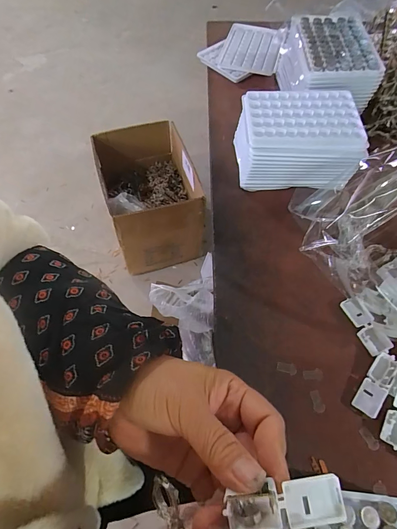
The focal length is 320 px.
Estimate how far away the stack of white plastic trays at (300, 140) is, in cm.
38.3
